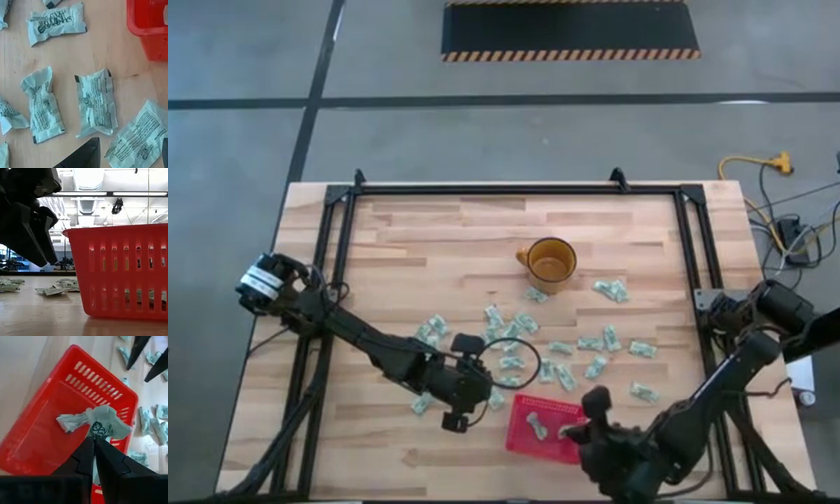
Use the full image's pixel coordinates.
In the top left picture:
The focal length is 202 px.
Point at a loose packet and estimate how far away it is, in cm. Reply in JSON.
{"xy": [142, 140], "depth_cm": 14.7}
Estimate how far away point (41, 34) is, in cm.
17.9
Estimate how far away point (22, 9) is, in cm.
19.5
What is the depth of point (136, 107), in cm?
15.6
